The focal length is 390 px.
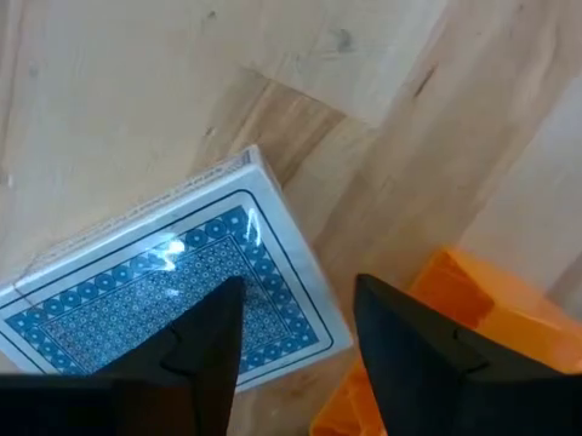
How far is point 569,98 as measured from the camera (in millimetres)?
115

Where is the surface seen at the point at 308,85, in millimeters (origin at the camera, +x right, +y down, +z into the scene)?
(4, -35, 104)

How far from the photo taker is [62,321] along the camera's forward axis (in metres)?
0.109

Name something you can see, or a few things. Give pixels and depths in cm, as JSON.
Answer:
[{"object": "orange brick", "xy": [480, 315], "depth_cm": 10.5}, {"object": "blue-patterned card pack", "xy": [135, 291], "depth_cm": 10.7}]

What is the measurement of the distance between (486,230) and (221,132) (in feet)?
0.295

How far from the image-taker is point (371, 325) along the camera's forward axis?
9.2 cm

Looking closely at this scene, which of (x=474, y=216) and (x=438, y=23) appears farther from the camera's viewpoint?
(x=474, y=216)

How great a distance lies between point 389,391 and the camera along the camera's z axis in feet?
0.274

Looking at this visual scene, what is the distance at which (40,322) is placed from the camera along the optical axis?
0.355ft

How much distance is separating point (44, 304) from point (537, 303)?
0.481ft

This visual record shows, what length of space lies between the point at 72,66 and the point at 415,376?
0.104 metres

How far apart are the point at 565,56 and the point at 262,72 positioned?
81mm

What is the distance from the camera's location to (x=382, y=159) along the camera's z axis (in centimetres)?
11.5

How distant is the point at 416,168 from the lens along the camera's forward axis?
118 millimetres

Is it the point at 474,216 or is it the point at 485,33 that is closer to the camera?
the point at 485,33

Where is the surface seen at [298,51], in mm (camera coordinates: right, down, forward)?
(2, -42, 100)

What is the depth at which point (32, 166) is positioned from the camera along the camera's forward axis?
0.337 ft
